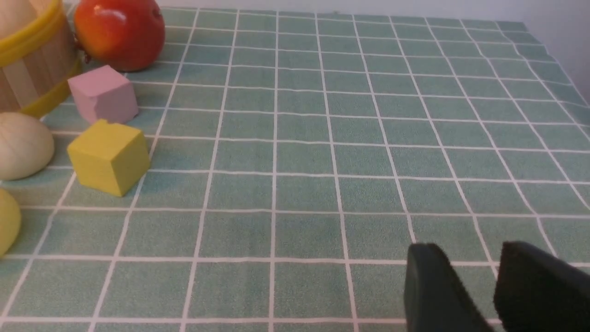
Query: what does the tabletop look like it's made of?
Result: it looks like ceramic tiles with pale grout between them.
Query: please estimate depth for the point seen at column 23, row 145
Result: Maybe 0.282 m.
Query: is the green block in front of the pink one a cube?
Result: it's a cube, but yellow, not green
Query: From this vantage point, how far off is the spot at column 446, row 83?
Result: Somewhere near 0.433 m.
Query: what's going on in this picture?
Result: a dark gripper is over a greenish surface with a grid of pale lines, with a couple of small blocks and some rounded things off to the left.
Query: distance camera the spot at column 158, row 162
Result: 0.320 m or so.
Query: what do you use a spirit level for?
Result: checking if something is level
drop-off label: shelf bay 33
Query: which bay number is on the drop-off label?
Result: bay 33
